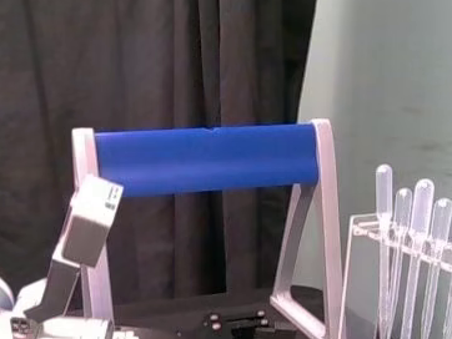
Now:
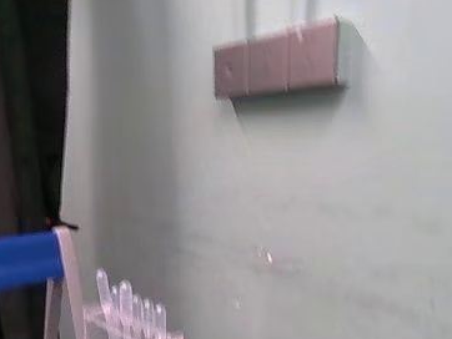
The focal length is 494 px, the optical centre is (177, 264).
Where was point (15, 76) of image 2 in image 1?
out of view
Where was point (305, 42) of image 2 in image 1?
out of view
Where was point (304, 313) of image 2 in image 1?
out of view
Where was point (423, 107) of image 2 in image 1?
out of view
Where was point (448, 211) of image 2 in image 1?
out of view
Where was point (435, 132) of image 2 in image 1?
out of view
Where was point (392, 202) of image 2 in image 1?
out of view
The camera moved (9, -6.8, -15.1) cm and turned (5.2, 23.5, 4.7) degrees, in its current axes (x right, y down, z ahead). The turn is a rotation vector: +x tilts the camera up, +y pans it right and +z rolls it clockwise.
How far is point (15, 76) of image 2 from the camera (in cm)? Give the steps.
Same point in image 1: out of view, so can't triangulate
Depth by eye: about 102.5 cm
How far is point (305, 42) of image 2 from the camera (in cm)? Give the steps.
Same point in image 1: out of view, so can't triangulate
Depth by eye: about 80.1 cm
